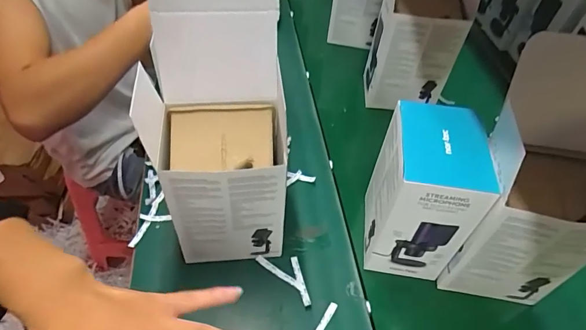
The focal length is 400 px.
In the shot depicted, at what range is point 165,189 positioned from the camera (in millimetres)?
473

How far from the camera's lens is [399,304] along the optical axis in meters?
0.715

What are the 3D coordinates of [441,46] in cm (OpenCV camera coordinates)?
(27.8, -22.3, 74.6)

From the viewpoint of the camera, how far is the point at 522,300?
0.605m

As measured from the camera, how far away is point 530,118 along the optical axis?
0.519 meters

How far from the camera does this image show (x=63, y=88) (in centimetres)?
57.8

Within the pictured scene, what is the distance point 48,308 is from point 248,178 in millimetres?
234

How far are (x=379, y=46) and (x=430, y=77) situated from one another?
0.128 m

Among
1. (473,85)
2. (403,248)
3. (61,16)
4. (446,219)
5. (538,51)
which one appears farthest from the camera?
(473,85)

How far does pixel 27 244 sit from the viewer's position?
0.310 meters

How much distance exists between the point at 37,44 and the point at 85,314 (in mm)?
463

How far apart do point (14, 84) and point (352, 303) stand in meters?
0.578

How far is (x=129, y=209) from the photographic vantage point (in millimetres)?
1563

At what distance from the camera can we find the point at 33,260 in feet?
0.989

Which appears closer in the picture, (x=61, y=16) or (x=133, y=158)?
(x=61, y=16)

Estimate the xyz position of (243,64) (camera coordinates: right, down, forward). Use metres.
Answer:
(-0.061, -0.123, 0.487)

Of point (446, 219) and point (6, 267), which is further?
point (446, 219)

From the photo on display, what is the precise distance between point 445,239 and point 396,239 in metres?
0.064

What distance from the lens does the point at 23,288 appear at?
0.290 meters

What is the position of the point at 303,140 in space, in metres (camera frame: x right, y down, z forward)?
(0.022, -0.050, 0.816)

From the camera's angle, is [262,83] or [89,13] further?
[89,13]

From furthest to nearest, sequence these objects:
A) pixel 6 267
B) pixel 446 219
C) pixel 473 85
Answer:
1. pixel 473 85
2. pixel 446 219
3. pixel 6 267

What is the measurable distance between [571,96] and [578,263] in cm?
21.0
